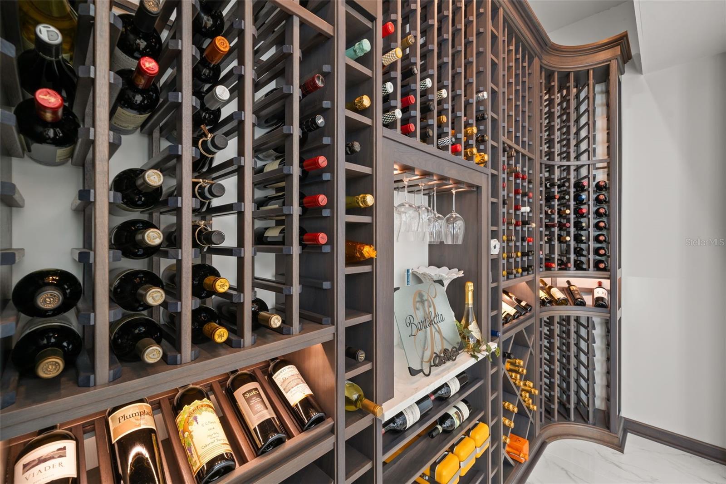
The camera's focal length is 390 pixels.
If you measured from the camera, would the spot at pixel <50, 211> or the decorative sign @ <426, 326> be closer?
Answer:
The spot at pixel <50, 211>
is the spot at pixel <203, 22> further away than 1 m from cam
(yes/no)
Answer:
No
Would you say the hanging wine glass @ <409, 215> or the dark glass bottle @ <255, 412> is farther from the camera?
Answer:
The hanging wine glass
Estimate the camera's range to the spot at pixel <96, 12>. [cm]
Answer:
About 60.9 cm
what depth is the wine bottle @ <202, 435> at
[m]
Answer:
About 0.717 m
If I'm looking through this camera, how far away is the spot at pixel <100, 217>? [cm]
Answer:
About 61.0 cm
